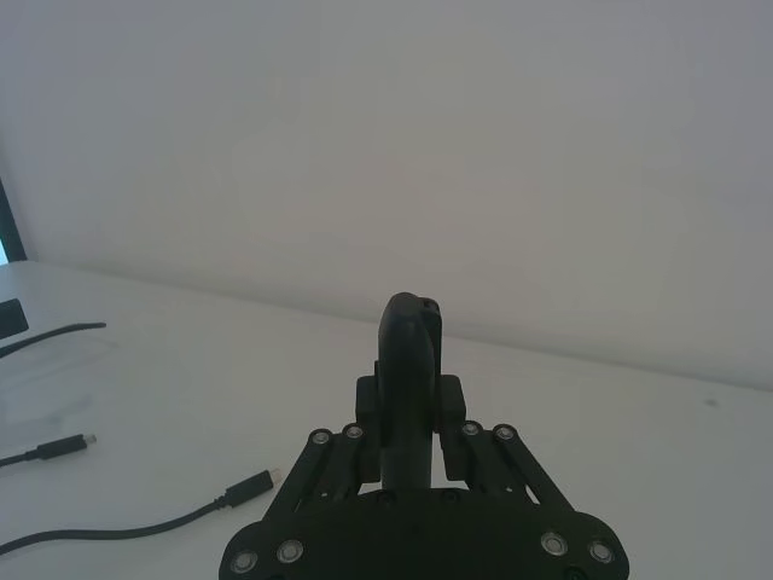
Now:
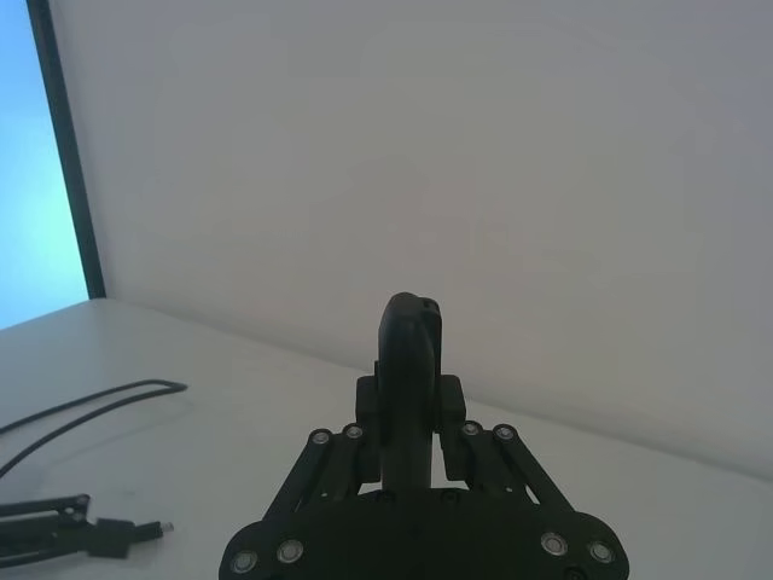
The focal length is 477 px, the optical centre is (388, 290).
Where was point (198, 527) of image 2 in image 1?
[120, 438]
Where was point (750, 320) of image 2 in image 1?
[601, 231]
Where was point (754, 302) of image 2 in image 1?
[603, 215]
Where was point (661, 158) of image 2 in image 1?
[521, 91]
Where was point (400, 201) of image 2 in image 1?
[301, 143]
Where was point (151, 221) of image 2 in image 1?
[64, 179]
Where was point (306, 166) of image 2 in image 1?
[211, 113]
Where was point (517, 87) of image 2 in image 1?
[395, 29]
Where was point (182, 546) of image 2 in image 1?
[105, 453]
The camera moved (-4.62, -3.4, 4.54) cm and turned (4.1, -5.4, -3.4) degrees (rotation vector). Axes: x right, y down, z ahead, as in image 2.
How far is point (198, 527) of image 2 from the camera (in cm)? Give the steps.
In image 1: (120, 438)
Lens distortion: small
With the camera's turn undone = (120, 438) rotated by (-4.1, 5.4, 3.4) degrees = (162, 454)
Disparity in y = 454 - 527 = -73 px
Pixels from centre = 454 - 290 = 164 px
Depth = (focal length * move down - pixels from centre * move ahead) / disparity = (477 * (-3.4) - 164 * 4.54) / (-73) = (-1621.8 - 744.56) / (-73) = -2366.36 / (-73) = 32.4 cm
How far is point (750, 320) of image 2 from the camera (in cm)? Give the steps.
In image 1: (601, 231)
Lens distortion: small
With the camera's turn undone = (601, 231) rotated by (-4.1, 5.4, 3.4) degrees = (658, 278)
Disparity in x = 658 - 750 = -92 px
Pixels from centre = 658 - 388 = 270 px
Depth = (focal length * move right - pixels from centre * move ahead) / disparity = (477 * (-4.62) - 270 * 4.54) / (-92) = (-2203.74 - 1225.8) / (-92) = -3429.54 / (-92) = 37.3 cm
